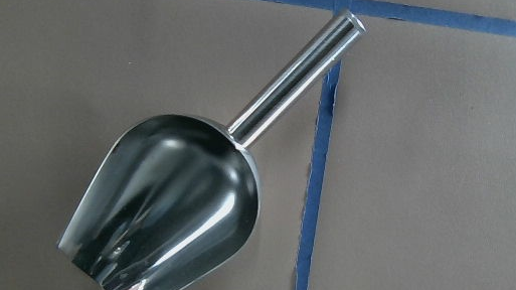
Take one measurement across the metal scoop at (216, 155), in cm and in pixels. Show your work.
Physical span: about 23.4 cm
Edges: (94, 278), (355, 17)
Span in the image = sqrt((355 - 94)^2 + (278 - 17)^2) = 369 px
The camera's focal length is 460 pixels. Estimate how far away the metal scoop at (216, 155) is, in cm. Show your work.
Depth = focal length * physical span / span in the image = 460 * 23.4 / 369 = 29.2 cm
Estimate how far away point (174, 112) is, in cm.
31.5
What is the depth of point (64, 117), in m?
0.32
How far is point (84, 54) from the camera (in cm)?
30.9
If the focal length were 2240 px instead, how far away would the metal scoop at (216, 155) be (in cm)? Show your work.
Depth = focal length * physical span / span in the image = 2240 * 23.4 / 369 = 142.0 cm
